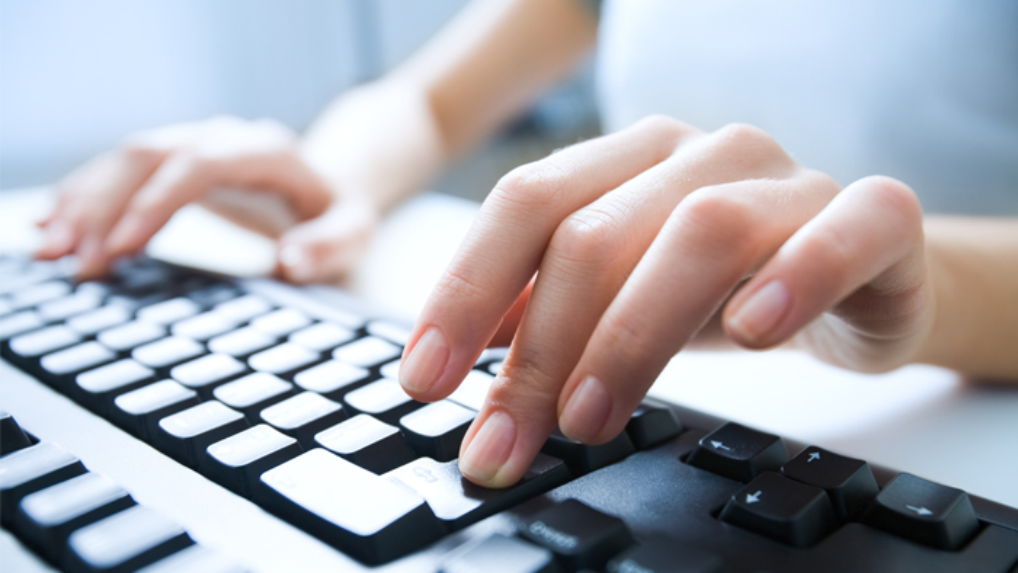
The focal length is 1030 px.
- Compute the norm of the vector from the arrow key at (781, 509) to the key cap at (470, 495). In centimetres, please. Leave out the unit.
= 4.7
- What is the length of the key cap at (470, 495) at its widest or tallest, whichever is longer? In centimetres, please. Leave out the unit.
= 2.9
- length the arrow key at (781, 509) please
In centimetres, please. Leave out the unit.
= 1.6
